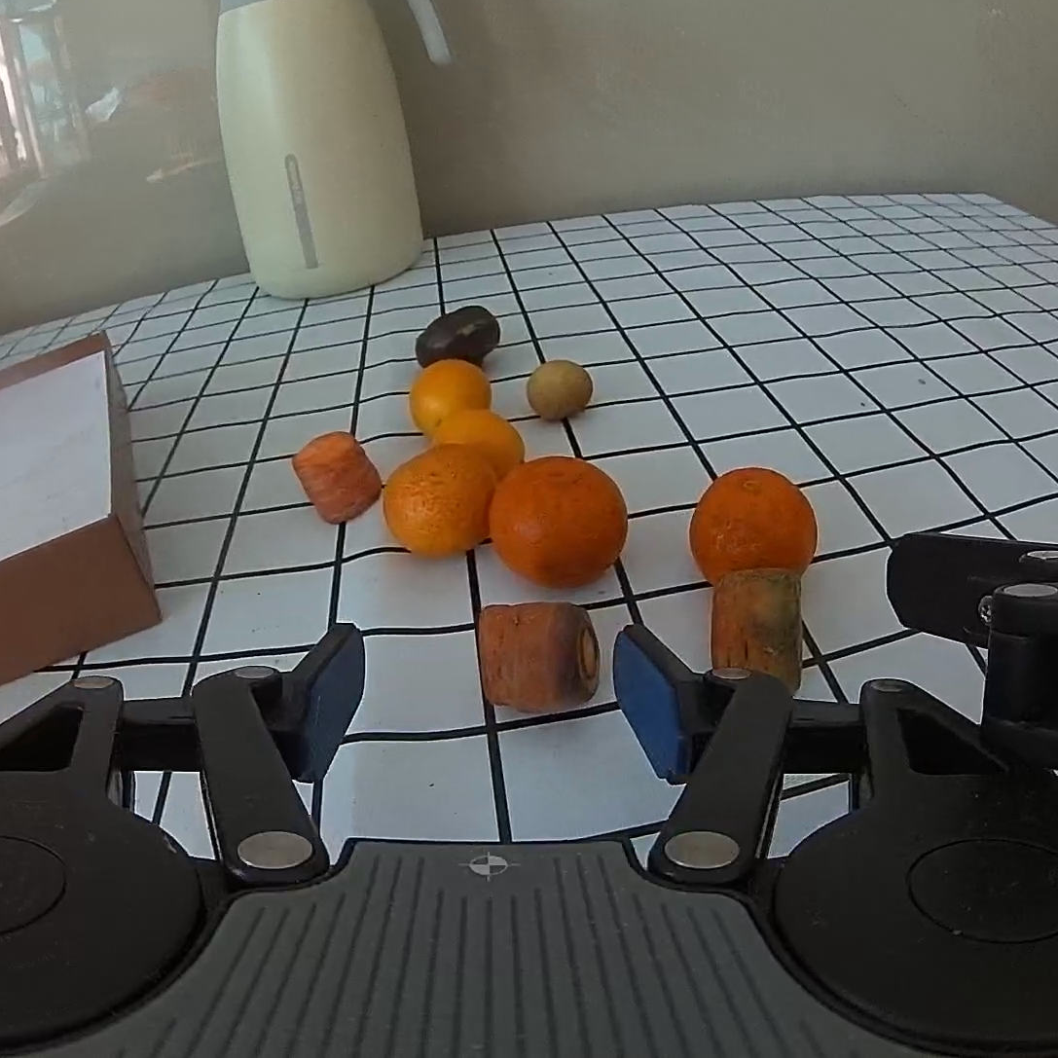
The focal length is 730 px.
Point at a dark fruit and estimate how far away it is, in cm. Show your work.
Location: (457, 334)
Edges: (418, 336), (500, 336)
Size in the image = 500 - 418 = 82 px
True size ≈ 3.9 cm
Depth = focal length * true size / size in the image = 730 * 3.9 / 82 = 34.7 cm
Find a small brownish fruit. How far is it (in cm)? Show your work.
Location: (558, 389)
Edges: (527, 398), (593, 381)
Size in the image = sqrt((593 - 527)^2 + (398 - 381)^2) = 68 px
True size ≈ 2.9 cm
Depth = focal length * true size / size in the image = 730 * 2.9 / 68 = 31.1 cm
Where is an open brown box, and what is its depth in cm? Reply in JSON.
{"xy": [126, 531], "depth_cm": 21.5}
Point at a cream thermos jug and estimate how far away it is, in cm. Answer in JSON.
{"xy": [320, 123], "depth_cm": 42.0}
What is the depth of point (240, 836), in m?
0.061
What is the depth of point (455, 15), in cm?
50.1
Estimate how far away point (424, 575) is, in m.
0.236
